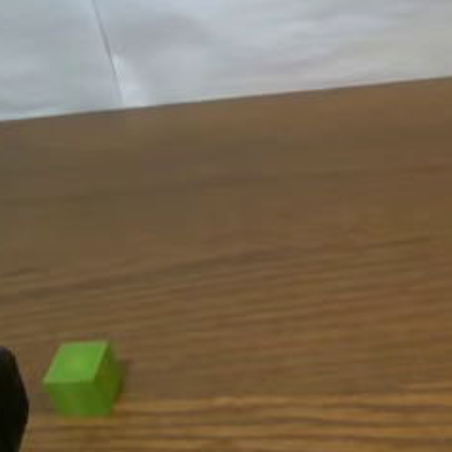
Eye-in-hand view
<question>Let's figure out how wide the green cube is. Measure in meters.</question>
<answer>0.04</answer>
